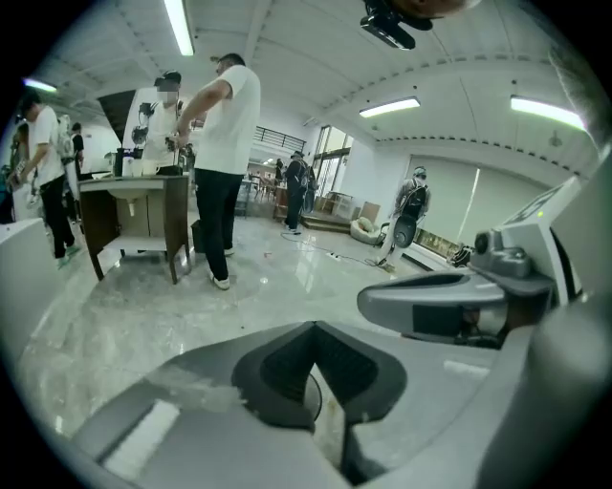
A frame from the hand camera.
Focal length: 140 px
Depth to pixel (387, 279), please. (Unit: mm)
Roughly 1817 mm from the viewpoint.
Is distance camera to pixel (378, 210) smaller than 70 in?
no
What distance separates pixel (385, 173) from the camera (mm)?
3414 mm or so.
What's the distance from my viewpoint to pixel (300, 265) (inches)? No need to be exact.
I'd say 63 in.
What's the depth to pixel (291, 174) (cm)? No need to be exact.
Somewhere near 228 cm.
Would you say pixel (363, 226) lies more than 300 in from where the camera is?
no
